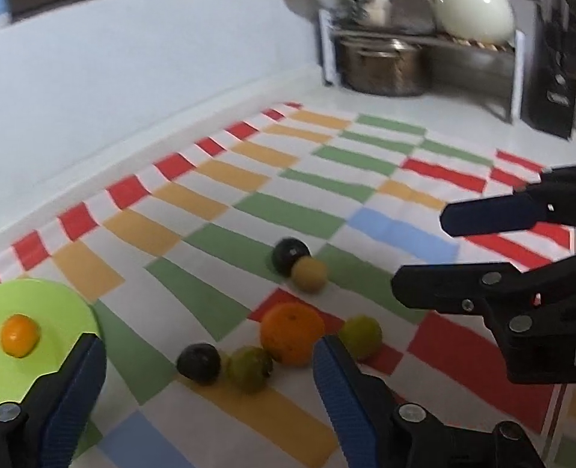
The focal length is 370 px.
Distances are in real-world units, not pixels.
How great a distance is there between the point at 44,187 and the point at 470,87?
34.16 inches

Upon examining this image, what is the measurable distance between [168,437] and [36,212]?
29.8 cm

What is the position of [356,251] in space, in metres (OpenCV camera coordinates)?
(0.060, 0.015, 0.319)

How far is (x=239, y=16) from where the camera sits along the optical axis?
1.694 ft

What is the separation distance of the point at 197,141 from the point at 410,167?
0.961 feet

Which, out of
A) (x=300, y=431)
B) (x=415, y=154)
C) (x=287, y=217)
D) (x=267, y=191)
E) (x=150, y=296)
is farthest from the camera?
(x=415, y=154)

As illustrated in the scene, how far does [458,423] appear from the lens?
0.187m

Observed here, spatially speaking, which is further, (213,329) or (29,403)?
(213,329)

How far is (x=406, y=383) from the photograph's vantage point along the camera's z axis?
214mm

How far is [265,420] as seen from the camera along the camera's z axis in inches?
7.83

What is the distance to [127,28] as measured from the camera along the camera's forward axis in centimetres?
37.2

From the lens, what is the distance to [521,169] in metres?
0.424

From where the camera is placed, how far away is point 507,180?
407 mm

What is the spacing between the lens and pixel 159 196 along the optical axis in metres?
0.416

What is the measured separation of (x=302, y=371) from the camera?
8.90 inches

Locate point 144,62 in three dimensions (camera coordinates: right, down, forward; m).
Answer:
(-0.174, -0.223, 0.410)

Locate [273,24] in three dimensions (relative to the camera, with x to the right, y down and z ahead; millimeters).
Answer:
(-8, -375, 589)

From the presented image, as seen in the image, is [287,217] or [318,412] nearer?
[318,412]

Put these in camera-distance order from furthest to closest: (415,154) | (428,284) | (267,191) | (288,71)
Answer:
(288,71) → (415,154) → (267,191) → (428,284)

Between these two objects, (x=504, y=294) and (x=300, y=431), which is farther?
(x=300, y=431)

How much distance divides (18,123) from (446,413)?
45.8 cm

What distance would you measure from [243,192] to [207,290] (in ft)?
0.503

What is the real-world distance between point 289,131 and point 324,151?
9.1cm
